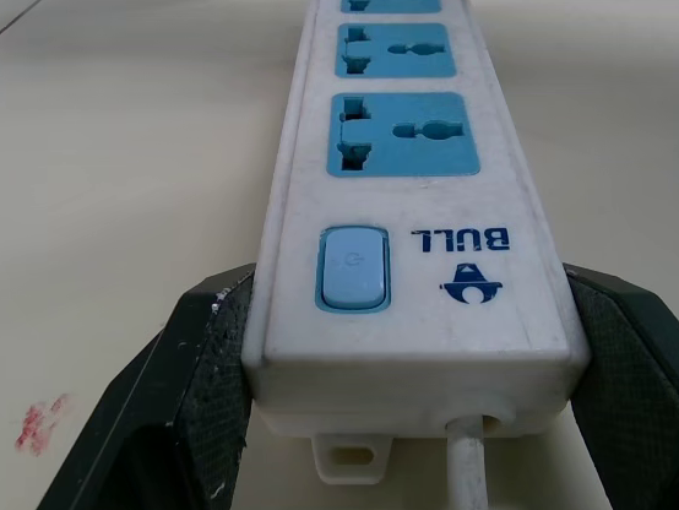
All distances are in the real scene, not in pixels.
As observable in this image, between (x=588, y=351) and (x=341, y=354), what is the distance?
3.9 cm

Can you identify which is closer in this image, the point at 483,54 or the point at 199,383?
the point at 199,383

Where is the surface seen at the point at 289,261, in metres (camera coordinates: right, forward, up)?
(-0.009, 0.087, -0.001)

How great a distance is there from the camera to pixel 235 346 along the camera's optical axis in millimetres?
77

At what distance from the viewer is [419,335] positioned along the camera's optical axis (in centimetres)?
7.6

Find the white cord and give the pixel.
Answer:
(468,487)

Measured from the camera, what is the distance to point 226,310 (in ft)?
0.24

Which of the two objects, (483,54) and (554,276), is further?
(483,54)

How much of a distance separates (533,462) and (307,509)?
0.132ft

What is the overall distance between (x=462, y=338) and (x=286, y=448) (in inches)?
1.53

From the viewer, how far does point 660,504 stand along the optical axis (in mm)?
62

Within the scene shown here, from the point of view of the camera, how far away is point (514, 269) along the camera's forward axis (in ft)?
0.27

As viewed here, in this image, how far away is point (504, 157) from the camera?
10.2 centimetres

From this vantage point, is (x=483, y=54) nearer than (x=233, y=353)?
No

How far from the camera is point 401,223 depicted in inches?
3.60

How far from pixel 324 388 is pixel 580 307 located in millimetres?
45

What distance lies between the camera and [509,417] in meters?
0.09

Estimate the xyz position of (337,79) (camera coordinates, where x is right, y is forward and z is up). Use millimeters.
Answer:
(0, 126, 46)
